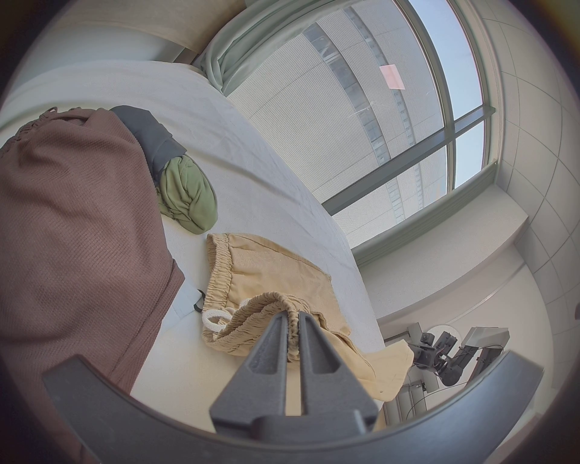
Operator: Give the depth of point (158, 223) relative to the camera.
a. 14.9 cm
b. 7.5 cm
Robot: a
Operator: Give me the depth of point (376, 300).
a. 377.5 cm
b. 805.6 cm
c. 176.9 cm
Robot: c
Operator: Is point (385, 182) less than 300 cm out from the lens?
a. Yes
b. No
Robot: a
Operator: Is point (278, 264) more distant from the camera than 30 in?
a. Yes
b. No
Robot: b
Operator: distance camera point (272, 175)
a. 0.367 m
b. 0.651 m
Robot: b
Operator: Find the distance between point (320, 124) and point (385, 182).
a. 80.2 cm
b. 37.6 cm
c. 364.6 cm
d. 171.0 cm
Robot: a
